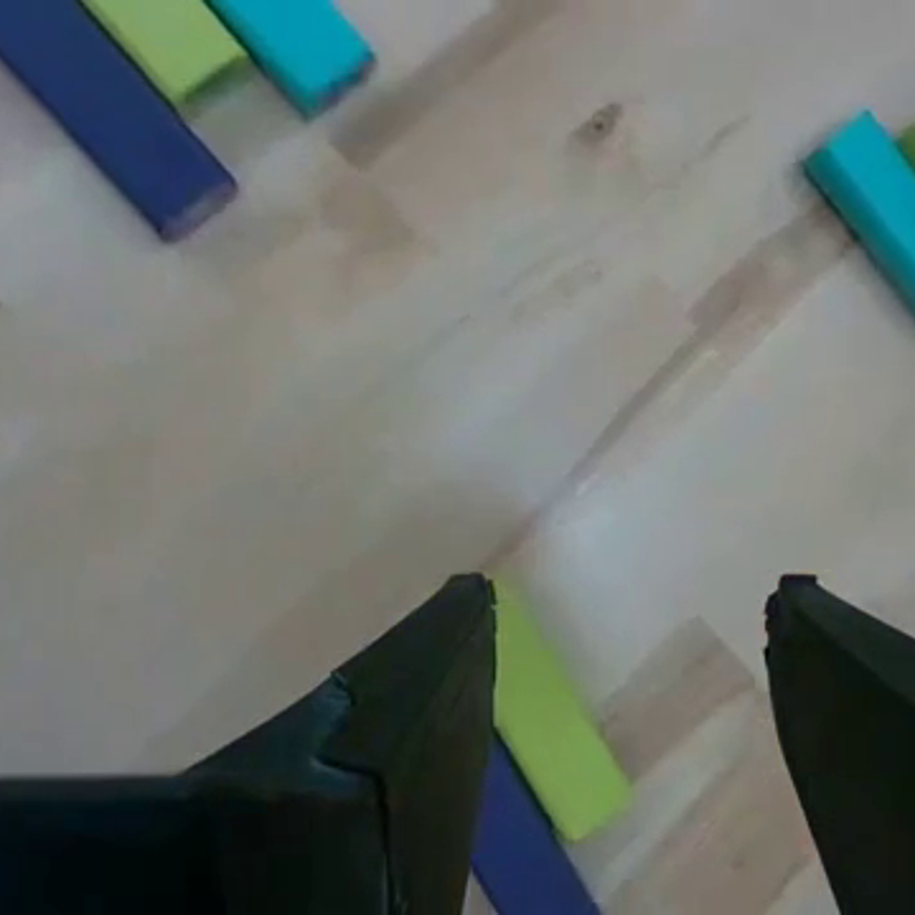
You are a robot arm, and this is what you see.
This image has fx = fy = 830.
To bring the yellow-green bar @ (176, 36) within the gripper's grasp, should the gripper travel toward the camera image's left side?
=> yes
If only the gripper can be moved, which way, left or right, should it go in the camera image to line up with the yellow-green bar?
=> left
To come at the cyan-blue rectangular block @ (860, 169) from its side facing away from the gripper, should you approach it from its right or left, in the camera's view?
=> right
